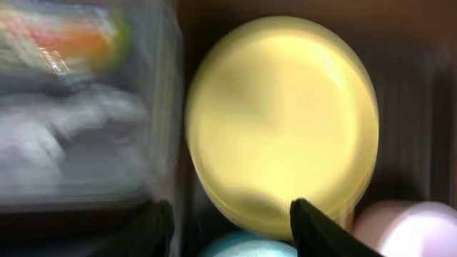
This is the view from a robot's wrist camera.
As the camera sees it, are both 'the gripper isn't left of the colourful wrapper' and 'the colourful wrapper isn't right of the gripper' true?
Yes.
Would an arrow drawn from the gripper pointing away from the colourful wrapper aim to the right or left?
Right.
